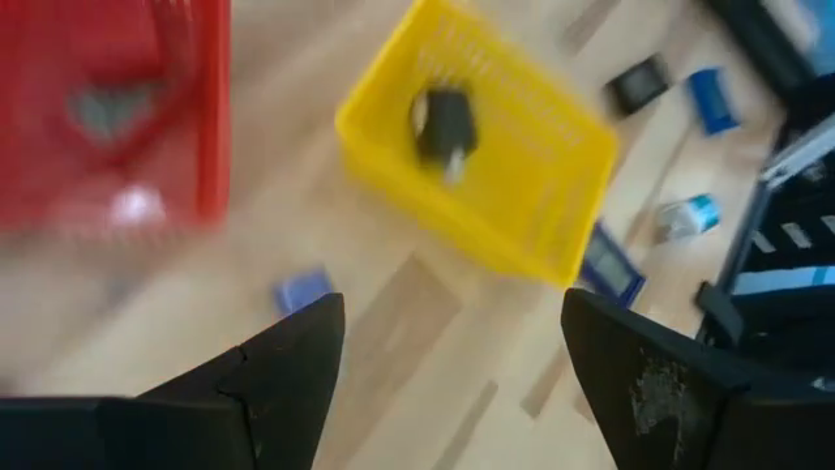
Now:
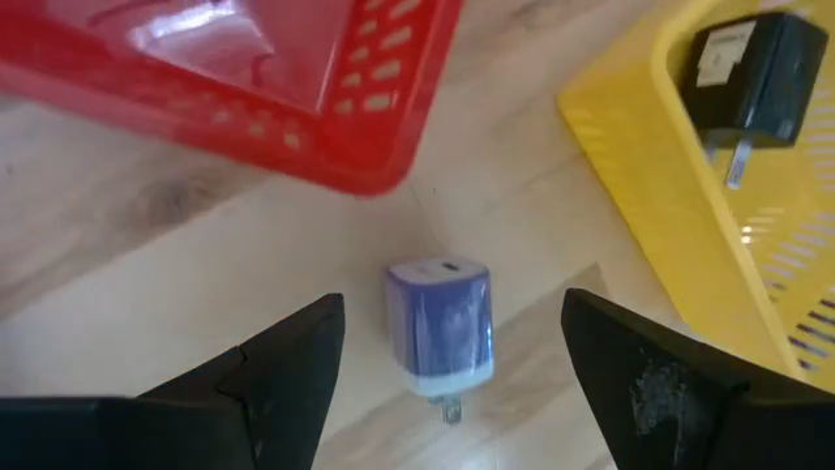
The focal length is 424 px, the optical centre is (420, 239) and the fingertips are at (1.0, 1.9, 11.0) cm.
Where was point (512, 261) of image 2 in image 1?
[354, 262]
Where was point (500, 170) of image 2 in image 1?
[324, 210]
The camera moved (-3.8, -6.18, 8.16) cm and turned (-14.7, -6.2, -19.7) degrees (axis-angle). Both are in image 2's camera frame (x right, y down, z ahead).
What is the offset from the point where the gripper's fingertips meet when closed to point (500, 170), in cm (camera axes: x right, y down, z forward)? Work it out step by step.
In image 1: (324, 210)
Lens distortion: small
Corrected for the turn = (324, 210) rotated by (14.7, 6.2, 19.7) degrees = (401, 75)
Parallax in x = 401 - 500 = -99 px
Pixels from centre = 401 - 420 = -19 px
Depth = (focal length · move right - pixels from centre · move ahead) / parallax = (424 · (-3.8) - (-19) · 8.16) / (-99) = (-1611.2 - (-155.04)) / (-99) = -1456.16 / (-99) = 14.7 cm
Right of the camera = (x - centre x) · depth / focal length = (500 - 420) · 14.7 / 424 = 2.8 cm
Down from the camera = (y - centre y) · depth / focal length = (170 - 239) · 14.7 / 424 = -2.4 cm
From the fingertips = (right, down, depth) - fingertips = (2.8, -2.4, 14.7) - (1.0, 1.9, 11.0) = (1.8, -4.3, 3.7) cm
If I closed now, would that point be between the fingertips? no
